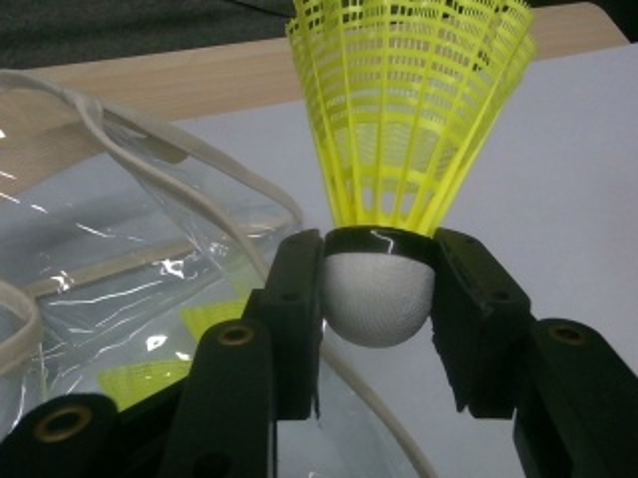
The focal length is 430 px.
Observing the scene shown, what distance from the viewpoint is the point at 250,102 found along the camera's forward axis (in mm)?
419

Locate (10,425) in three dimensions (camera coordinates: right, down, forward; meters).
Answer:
(-0.192, 0.117, 0.276)

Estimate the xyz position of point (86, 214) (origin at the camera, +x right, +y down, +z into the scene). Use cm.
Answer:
(-17.5, -1.9, 33.1)

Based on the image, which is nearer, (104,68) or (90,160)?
(90,160)

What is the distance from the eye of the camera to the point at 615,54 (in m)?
0.527

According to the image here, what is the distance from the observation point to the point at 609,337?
14.55 inches

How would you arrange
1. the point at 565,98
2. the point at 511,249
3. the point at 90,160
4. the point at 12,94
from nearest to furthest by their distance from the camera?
the point at 12,94 < the point at 90,160 < the point at 511,249 < the point at 565,98

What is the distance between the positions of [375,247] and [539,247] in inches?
14.50

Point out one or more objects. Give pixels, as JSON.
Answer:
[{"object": "yellow shuttlecock", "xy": [375, 299]}]

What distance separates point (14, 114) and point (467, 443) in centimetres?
36.2

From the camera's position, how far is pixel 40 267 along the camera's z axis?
31.2 centimetres

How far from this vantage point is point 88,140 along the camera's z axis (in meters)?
0.264

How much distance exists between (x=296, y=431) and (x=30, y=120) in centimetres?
25.3

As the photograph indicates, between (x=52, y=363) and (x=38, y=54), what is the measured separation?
1207 mm

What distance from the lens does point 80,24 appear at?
48.81 inches

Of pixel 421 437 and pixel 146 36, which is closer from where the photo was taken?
pixel 421 437

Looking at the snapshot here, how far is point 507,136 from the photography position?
0.442m

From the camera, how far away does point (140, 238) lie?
1.086ft
